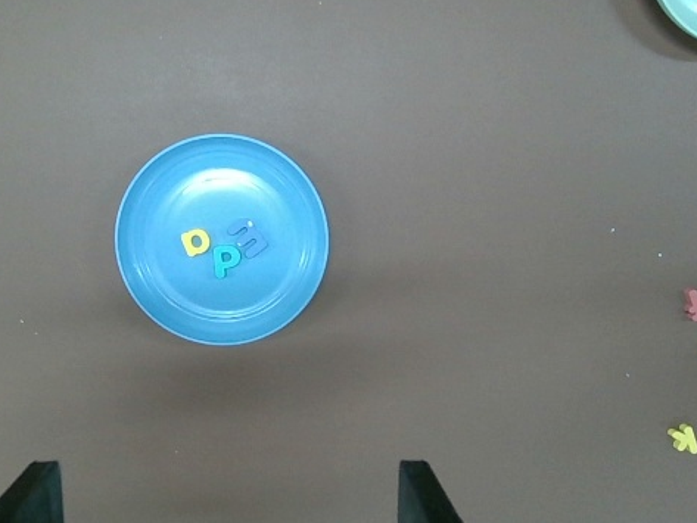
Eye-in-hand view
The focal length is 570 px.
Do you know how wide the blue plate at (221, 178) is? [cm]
Maybe 19.9 cm.
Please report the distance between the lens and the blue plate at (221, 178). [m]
Its depth is about 0.540 m.
